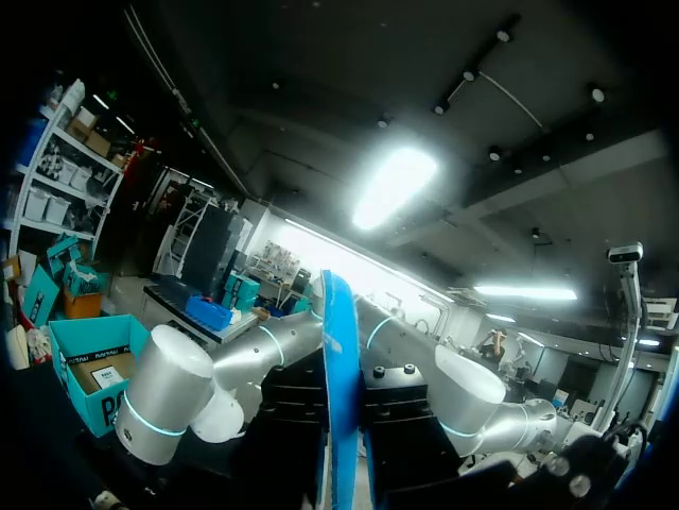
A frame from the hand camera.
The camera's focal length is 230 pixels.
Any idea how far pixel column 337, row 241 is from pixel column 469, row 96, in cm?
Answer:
383 centimetres
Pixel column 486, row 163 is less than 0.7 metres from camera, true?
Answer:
nope
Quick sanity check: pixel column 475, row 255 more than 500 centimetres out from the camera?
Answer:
nope
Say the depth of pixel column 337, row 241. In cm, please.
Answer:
471 centimetres
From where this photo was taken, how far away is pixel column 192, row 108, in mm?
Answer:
1882 millimetres
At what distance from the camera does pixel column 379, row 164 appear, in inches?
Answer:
96 inches
